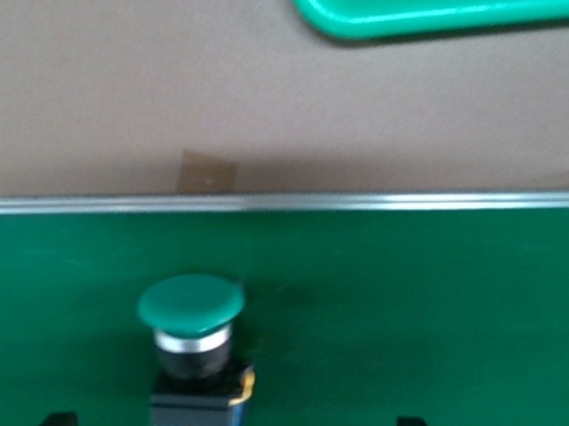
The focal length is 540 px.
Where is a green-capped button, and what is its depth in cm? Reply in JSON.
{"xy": [188, 305], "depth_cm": 20.2}
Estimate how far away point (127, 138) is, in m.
0.28
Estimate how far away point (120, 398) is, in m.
0.23
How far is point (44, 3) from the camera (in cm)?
26.3
